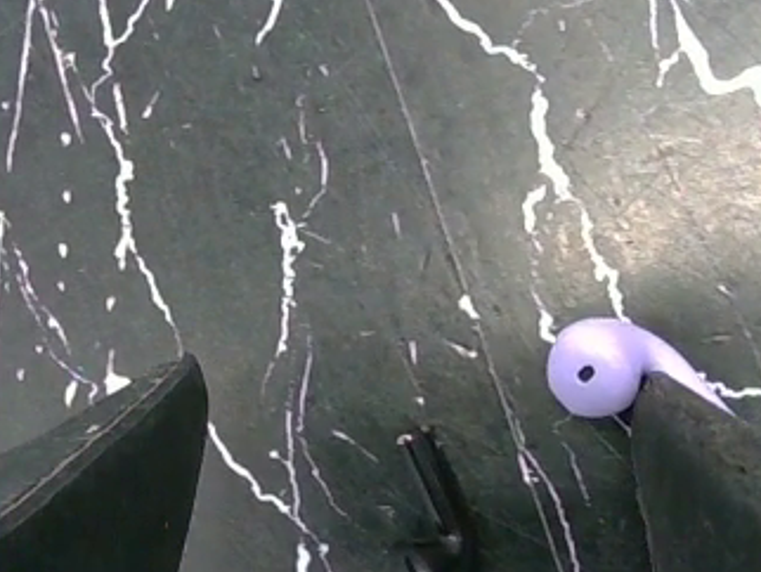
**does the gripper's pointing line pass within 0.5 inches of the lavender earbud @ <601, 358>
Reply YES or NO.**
NO

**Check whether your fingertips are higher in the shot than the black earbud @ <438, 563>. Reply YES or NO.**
YES.

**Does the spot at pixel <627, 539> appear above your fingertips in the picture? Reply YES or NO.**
NO.

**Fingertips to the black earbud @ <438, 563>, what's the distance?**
Around 1.1 inches to the black earbud @ <438, 563>.

